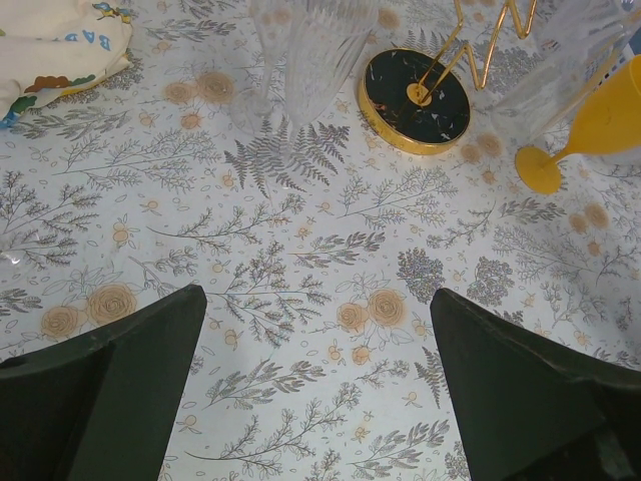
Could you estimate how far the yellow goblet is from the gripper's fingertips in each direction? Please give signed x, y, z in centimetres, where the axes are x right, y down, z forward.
(30.9, -14.8, 26.5)

